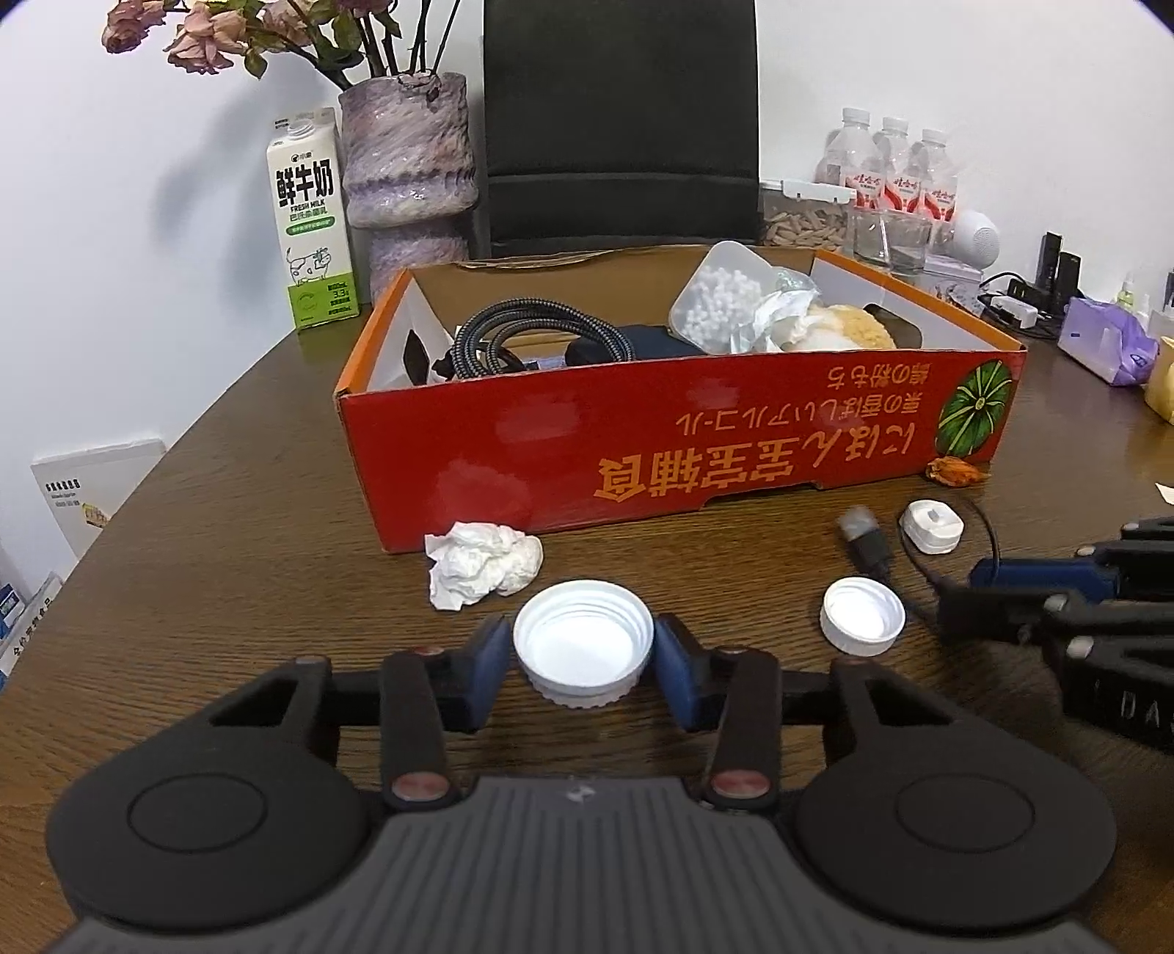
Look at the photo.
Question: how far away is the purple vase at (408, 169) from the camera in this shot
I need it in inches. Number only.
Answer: 16.2

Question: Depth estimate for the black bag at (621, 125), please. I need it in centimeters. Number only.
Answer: 41.8

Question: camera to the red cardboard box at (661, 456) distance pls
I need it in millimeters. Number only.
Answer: 204

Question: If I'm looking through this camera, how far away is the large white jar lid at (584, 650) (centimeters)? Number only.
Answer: 14.7

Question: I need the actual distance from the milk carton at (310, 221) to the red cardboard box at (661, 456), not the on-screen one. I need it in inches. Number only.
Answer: 18.4

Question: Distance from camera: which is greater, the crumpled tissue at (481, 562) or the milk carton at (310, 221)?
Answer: milk carton

